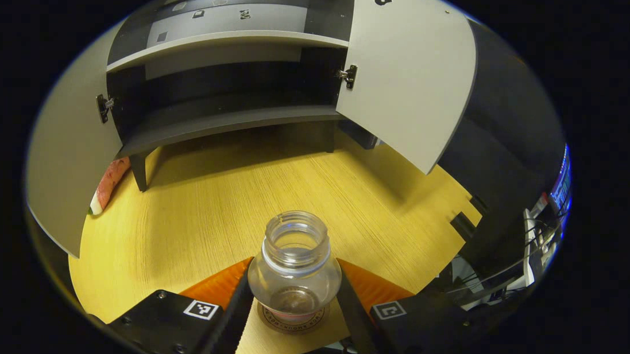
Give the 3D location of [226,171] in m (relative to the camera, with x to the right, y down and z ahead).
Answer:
(-0.174, -0.015, 0.333)

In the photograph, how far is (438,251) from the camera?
0.263 m

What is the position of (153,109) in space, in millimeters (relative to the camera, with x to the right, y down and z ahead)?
(-435, -227, 326)

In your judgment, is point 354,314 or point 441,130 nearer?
point 354,314

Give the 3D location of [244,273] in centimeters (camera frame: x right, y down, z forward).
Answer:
(-4.9, 7.9, 10.9)

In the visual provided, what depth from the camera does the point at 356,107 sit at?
30.6cm

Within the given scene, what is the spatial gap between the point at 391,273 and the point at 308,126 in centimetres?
43.3

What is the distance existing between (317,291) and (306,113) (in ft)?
1.015

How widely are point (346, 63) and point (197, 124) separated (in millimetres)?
300

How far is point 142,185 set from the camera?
247 millimetres

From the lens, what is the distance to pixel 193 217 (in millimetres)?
243

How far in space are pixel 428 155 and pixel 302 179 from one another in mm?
226

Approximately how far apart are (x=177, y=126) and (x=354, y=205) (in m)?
0.354

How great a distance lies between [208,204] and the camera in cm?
26.8

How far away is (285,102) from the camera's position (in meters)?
0.363

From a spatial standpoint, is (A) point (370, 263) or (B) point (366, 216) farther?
(B) point (366, 216)

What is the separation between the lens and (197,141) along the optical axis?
1.299 feet

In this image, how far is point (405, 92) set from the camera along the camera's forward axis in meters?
0.218

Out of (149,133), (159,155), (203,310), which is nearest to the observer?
(203,310)

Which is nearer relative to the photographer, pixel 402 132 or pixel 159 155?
pixel 402 132

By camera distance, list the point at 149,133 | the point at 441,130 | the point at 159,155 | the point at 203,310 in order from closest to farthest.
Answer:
the point at 203,310, the point at 441,130, the point at 149,133, the point at 159,155

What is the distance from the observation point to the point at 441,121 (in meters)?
0.187

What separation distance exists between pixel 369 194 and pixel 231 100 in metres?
0.384
